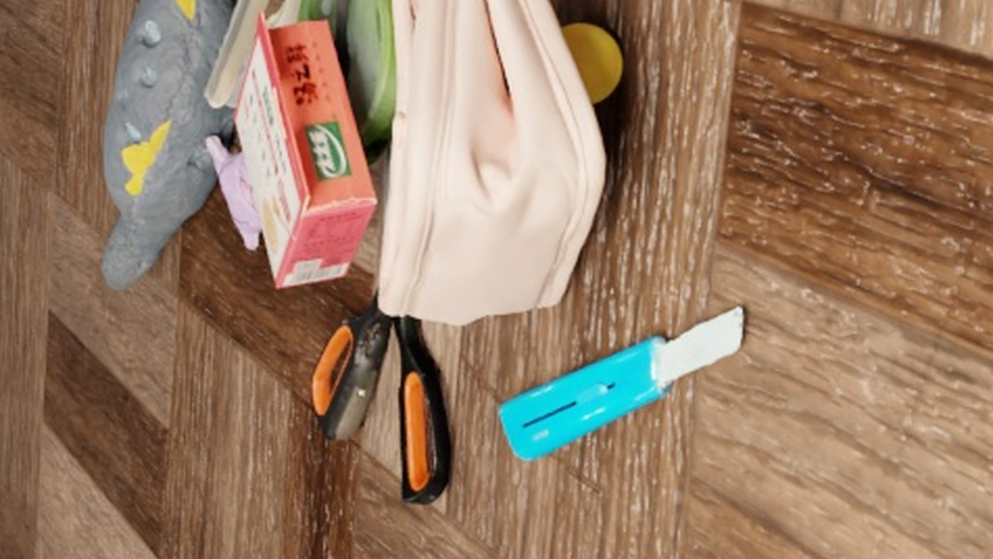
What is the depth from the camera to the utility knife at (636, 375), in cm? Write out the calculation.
Edge pixels: (505, 437), (746, 317)
Actual size parallel to the image plane ~ 12.9 cm
Apparent size = sqrt((746 - 505)**2 + (437 - 317)**2) = 269 px
Focal length ~ 1910 px
Depth = focal length * actual size / apparent size = 1910 * 12.9 / 269 = 91.6 cm
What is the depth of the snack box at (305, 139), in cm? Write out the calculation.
Edge pixels: (267, 23), (332, 280)
Actual size parallel to the image plane ~ 14.4 cm
Apparent size = sqrt((332 - 267)**2 + (280 - 23)**2) = 265 px
Depth = focal length * actual size / apparent size = 1910 * 14.4 / 265 = 103.8 cm
